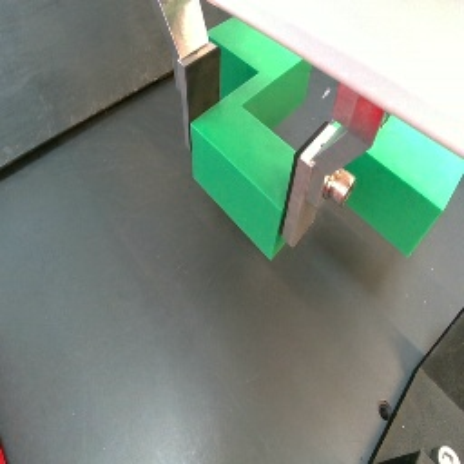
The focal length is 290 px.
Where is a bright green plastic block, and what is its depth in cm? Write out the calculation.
Pixel: (240, 160)
Endpoints: (192, 129), (288, 145)
Apparent span = √((288 − 192)² + (145 − 129)²) = 97 px
Actual span ≈ 5.3 cm
Depth = focal length × actual span / apparent span = 290 × 5.3 / 97 = 15.8 cm
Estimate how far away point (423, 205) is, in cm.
14.2
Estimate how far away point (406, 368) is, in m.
0.16
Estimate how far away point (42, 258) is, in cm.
18.9
